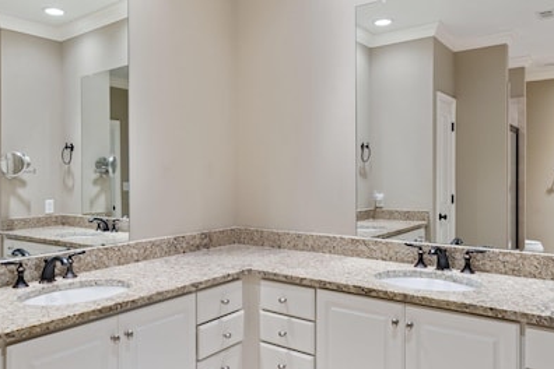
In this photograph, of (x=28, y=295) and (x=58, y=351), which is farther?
(x=28, y=295)

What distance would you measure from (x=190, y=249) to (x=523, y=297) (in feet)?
5.58

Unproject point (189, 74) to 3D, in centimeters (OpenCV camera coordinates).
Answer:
(-53, -67, 274)

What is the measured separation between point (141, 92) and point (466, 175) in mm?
1721

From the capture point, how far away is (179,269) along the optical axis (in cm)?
228

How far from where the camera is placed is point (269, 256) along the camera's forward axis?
2.62 metres

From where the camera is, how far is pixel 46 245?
81.5 inches

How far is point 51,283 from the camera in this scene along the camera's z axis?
1954 millimetres

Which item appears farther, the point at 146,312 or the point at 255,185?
the point at 255,185

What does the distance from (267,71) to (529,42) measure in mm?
1446

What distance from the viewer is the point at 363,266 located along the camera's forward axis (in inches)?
93.8

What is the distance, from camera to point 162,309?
6.26 feet

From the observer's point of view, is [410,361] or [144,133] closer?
[410,361]

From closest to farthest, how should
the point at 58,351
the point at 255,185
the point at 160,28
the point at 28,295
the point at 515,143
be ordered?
the point at 58,351, the point at 28,295, the point at 515,143, the point at 160,28, the point at 255,185

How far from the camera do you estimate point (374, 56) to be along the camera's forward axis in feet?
8.31

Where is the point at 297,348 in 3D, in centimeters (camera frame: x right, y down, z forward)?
(9, 75, 218)

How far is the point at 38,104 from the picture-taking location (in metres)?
2.04

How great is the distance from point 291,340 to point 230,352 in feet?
1.01

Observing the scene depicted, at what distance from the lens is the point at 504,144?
2209 mm

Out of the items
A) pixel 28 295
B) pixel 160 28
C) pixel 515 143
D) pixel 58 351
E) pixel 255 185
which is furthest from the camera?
pixel 255 185

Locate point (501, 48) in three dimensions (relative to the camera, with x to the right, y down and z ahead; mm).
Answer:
(1055, -646, 2206)

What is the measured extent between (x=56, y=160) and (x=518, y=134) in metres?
2.12

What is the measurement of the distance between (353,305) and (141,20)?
1814mm
